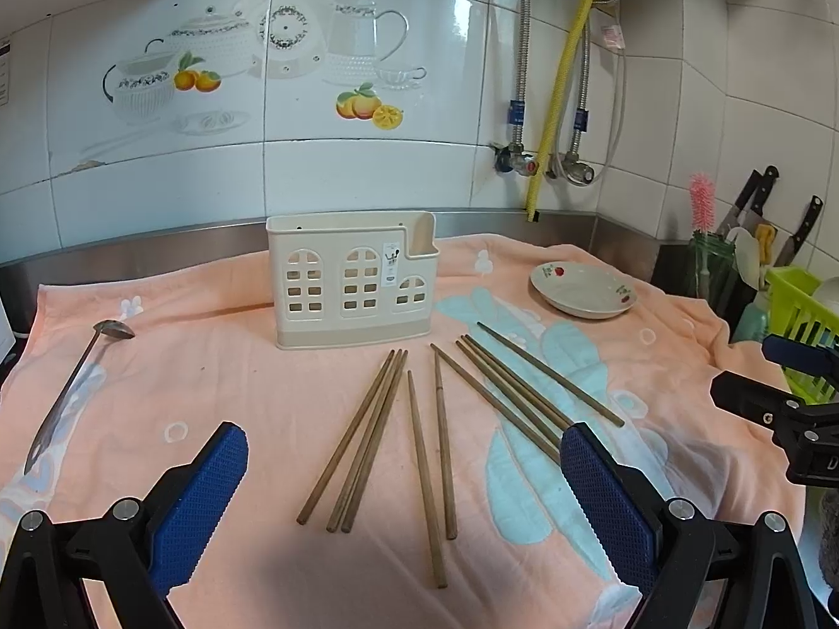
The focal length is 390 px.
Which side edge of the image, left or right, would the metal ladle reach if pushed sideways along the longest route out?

right

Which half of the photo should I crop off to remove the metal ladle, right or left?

left

